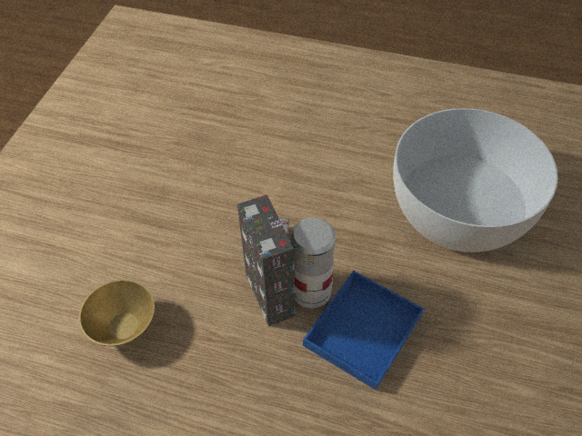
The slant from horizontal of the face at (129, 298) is 52 degrees.
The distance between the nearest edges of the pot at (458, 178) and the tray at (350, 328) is 96 mm.
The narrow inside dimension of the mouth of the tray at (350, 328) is 99 mm.
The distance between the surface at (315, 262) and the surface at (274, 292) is 63 mm.
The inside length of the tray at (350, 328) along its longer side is 116 mm.
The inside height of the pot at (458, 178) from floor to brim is 81 mm.
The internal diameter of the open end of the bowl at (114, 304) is 88 mm.
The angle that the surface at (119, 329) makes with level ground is 0 degrees.
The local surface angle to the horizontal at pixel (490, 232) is 89 degrees.
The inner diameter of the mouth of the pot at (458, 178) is 212 mm.
